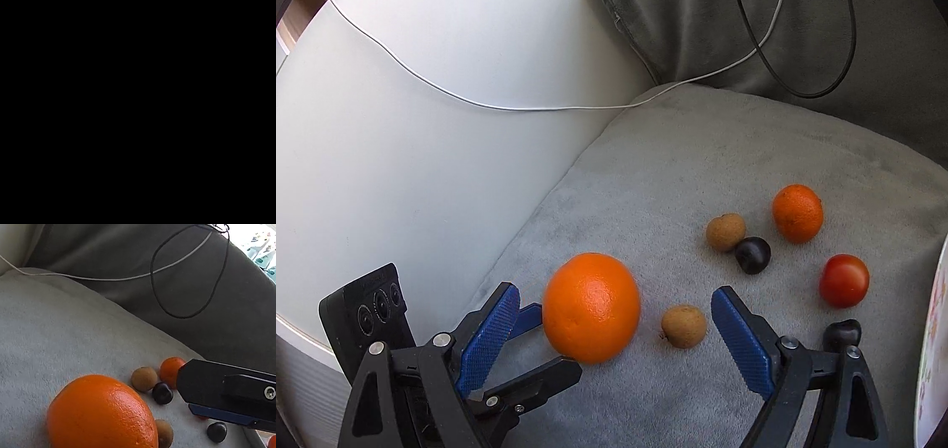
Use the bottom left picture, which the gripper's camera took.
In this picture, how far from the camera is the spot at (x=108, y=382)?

It's roughly 5.0 in from the lens.

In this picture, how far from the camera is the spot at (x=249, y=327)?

It's roughly 15.4 in from the lens.

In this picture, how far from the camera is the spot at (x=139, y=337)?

It's roughly 12.1 in from the lens.

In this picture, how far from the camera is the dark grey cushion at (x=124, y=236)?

It's roughly 12.7 in from the lens.

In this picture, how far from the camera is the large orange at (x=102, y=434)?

It's roughly 4.0 in from the lens.

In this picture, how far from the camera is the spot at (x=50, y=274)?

It's roughly 12.5 in from the lens.

